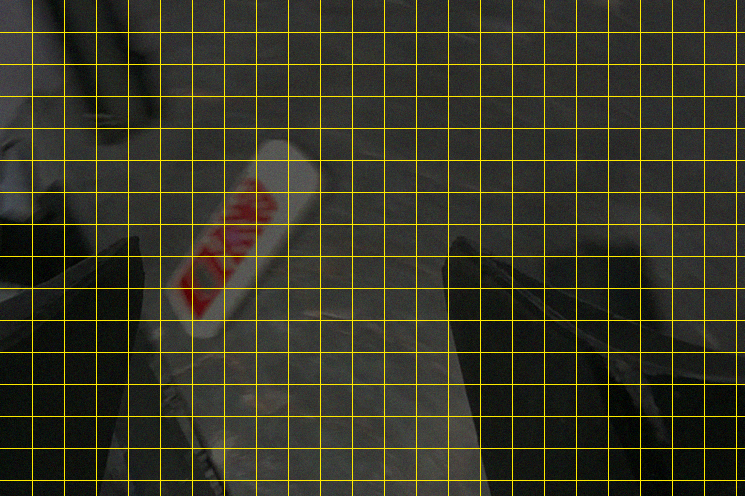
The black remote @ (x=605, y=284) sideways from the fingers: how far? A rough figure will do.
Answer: Measured sideways from the fingers, the position of the black remote @ (x=605, y=284) is 13 cm right.
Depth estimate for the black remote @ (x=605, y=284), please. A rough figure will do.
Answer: Along the camera's viewing axis, the black remote @ (x=605, y=284) is 23 cm out.
